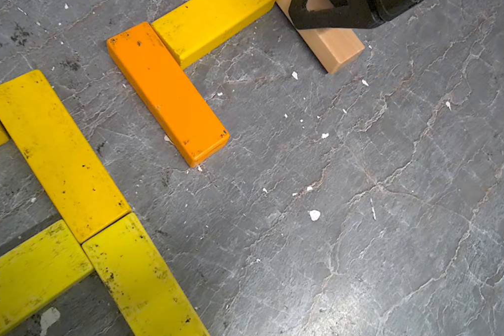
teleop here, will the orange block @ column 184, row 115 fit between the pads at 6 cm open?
yes
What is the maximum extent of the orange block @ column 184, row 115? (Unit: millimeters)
roughly 89 mm
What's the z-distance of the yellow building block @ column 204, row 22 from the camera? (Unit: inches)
roughly 8.6 in
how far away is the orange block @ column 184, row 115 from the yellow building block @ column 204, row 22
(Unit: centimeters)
roughly 6.4 cm
